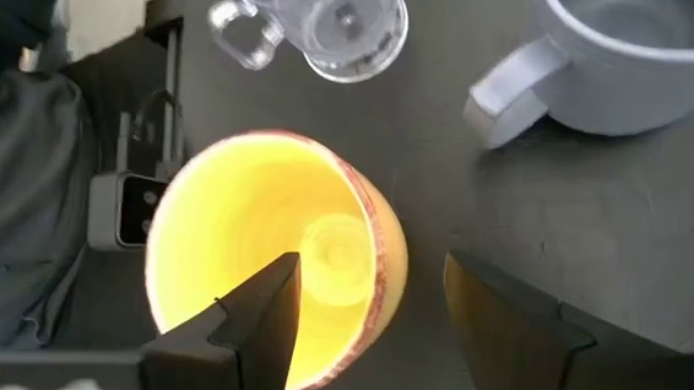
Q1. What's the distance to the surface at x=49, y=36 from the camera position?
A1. 661 millimetres

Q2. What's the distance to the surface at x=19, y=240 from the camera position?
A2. 462 millimetres

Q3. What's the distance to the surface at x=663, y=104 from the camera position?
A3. 141 millimetres

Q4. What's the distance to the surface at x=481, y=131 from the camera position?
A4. 149 millimetres

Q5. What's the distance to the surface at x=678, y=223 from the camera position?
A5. 178 millimetres

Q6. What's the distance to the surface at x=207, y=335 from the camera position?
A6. 60 millimetres

